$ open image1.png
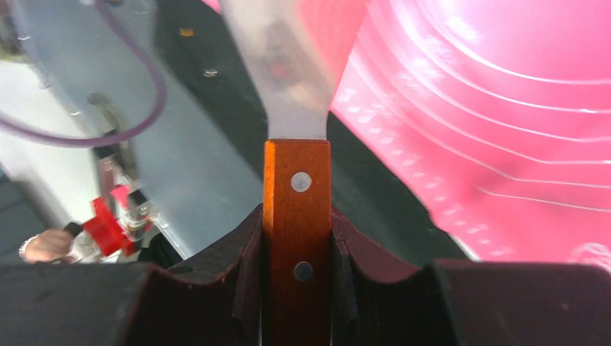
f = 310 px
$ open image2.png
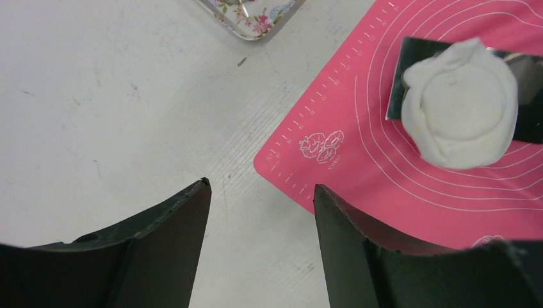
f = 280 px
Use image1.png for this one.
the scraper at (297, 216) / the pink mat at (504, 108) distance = 115 mm.
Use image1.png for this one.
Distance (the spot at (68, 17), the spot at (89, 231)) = 527 mm.
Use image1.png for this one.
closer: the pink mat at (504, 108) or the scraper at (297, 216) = The scraper.
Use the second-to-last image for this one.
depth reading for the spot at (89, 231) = 761 mm.
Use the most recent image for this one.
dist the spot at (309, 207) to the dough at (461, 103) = 165 mm.
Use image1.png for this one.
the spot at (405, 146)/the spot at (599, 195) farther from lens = The spot at (405, 146).
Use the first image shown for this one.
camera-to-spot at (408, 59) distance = 166 mm.
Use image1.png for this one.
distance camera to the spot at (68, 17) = 430 mm.
